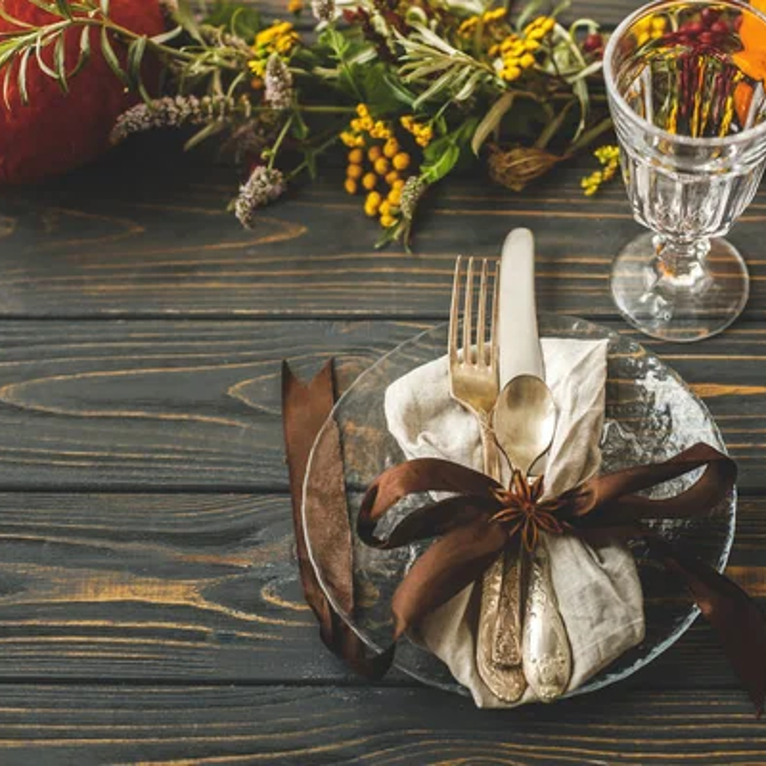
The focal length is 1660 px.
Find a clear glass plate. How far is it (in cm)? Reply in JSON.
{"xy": [623, 445], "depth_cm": 76.5}
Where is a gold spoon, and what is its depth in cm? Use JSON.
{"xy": [525, 449], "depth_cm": 73.0}
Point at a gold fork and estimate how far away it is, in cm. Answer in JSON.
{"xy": [481, 406], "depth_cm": 74.9}
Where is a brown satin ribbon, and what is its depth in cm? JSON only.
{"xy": [487, 535], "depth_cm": 71.0}
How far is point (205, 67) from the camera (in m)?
0.862
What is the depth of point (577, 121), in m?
0.893
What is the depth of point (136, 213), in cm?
87.8
